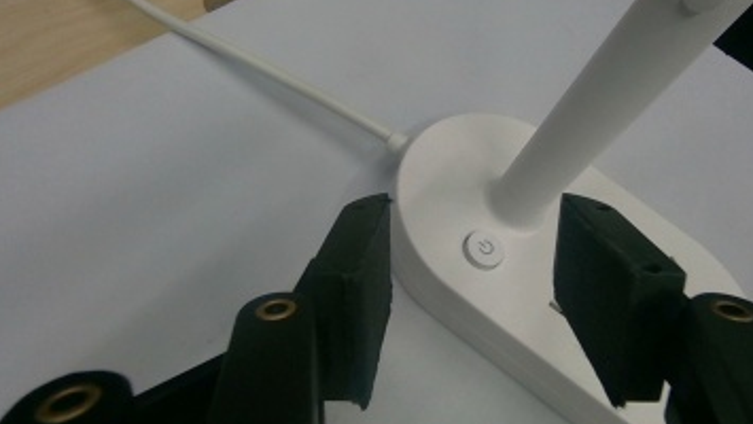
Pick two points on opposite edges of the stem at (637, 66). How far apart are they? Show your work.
Real size ≈ 2.1 cm
Edge pixels: (607, 36), (661, 90)
Size in the image = sqrt((661 - 607)^2 + (90 - 36)^2) = 76 px
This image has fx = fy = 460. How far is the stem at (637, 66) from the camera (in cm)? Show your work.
Distance from the camera = focal length * real size / size in the image = 460 * 2.1 / 76 = 12.7 cm
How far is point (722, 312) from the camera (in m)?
0.067
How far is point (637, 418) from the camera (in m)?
0.164
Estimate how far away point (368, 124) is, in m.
0.214
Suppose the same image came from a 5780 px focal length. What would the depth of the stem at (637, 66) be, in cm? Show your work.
Distance from the camera = focal length * real size / size in the image = 5780 * 2.1 / 76 = 159.7 cm
